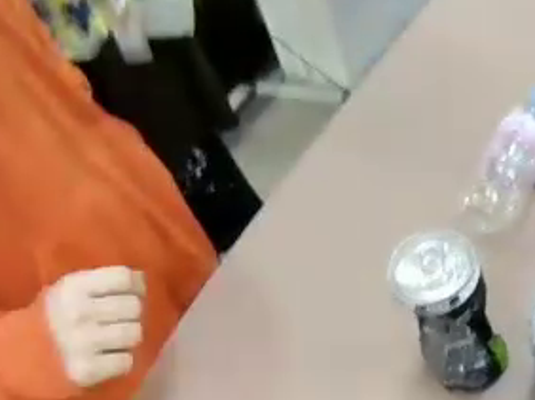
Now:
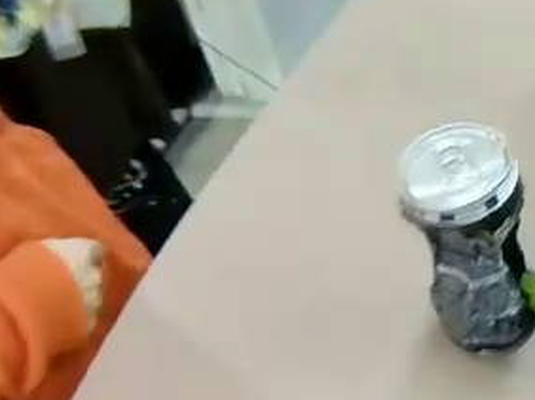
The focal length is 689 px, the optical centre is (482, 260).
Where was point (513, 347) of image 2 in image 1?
[481, 389]
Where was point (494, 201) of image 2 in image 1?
[456, 300]
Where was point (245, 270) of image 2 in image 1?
[280, 301]
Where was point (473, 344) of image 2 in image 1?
[449, 384]
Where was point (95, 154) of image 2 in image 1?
[159, 145]
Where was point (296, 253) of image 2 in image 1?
[322, 290]
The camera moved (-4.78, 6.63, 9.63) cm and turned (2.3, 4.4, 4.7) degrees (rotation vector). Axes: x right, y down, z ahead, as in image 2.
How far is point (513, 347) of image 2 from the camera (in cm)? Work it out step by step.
In image 1: (481, 389)
Lens distortion: small
Without the rotation = (481, 389) rotated by (-2.3, -4.4, -4.7) degrees = (440, 420)
Shift in x = 440 - 513 = -73 px
Pixels from centre = 440 - 482 = -42 px
Depth = (focal length × move right - pixels from centre × move ahead) / shift = (689 × (-4.78) - (-42) × 9.63) / (-73) = (-3293.42 - (-404.46)) / (-73) = -2888.96 / (-73) = 39.6 cm
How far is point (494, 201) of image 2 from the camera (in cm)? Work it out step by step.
In image 1: (456, 300)
Lens distortion: small
Without the rotation = (456, 300) rotated by (-2.3, -4.4, -4.7) degrees = (407, 332)
Shift in y = 332 - 201 = 131 px
Pixels from centre = 332 - 260 = 72 px
Depth = (focal length × move down - pixels from centre × move ahead) / shift = (689 × 6.63 - 72 × 9.63) / 131 = (4568.07 - 693.36) / 131 = 3874.71 / 131 = 29.6 cm
